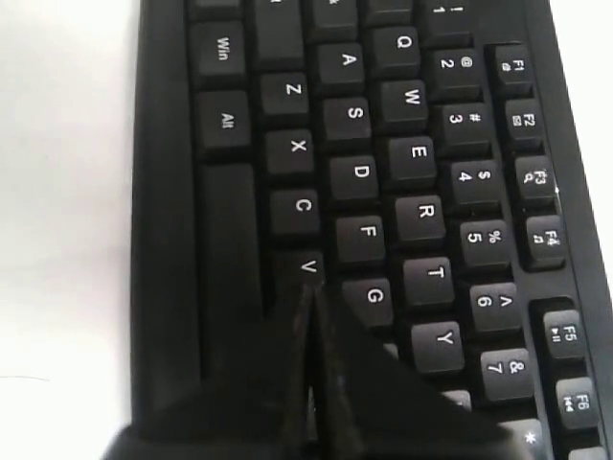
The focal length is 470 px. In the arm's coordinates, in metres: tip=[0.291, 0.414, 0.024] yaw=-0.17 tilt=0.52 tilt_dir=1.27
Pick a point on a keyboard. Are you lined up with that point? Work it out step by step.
Keyboard: at (377, 149)
Spot straight below the gripper: (305, 336)
Gap right in the picture ≈ 0.023 m
Gap up in the picture ≈ 0.058 m
Picture right, in the arm's axes = (cos(yaw), sin(yaw)) = (cos(-0.17), sin(-0.17)) = (0.986, -0.169)
Picture up, in the arm's axes = (-sin(yaw), cos(yaw)) = (0.169, 0.986)
Move = gap right · picture right + gap up · picture up = 0.023 · (0.986, -0.169) + 0.058 · (0.169, 0.986) = (0.032, 0.053) m
New position = tip + move = (0.291, 0.414) + (0.032, 0.053) = (0.323, 0.467) m
Distance to move = √(0.032² + 0.053²) = 0.062 m
Lined up (within 0.02 m)? 0.062 ≥ 0.02, so no
